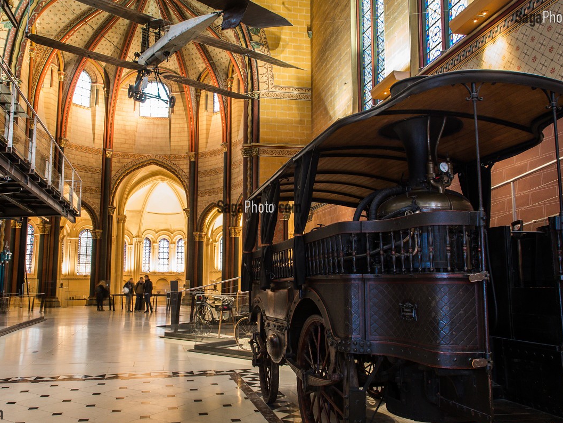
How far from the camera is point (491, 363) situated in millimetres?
2817

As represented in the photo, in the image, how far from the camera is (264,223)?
5076mm

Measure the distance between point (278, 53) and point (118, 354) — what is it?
41.7 feet

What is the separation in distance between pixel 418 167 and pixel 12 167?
7368 mm

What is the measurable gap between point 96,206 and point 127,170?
8.18 feet

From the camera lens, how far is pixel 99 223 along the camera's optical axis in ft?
81.3

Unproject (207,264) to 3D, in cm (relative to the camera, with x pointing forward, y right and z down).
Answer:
(2828, -423, 300)

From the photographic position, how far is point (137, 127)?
26718 millimetres

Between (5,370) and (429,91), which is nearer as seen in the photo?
(429,91)

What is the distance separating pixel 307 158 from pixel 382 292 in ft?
4.41

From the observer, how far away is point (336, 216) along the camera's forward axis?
46.4 ft

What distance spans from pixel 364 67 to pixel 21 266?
15.8 meters

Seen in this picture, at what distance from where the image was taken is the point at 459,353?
2761mm

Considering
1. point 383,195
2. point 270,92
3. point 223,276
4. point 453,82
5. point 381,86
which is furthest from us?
point 223,276

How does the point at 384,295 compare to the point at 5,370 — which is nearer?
the point at 384,295

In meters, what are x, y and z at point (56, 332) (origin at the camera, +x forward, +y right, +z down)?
(12.13, -5.56, 2.99)

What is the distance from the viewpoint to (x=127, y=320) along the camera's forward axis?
16.4 m

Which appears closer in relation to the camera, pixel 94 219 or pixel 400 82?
pixel 400 82

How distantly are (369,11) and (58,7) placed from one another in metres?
14.1

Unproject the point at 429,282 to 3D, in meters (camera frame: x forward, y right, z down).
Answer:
(2.86, 0.83, 0.40)

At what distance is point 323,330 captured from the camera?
384 centimetres

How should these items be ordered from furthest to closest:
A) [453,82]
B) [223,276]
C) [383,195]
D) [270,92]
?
[223,276] → [270,92] → [383,195] → [453,82]

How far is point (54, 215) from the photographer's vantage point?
515 inches
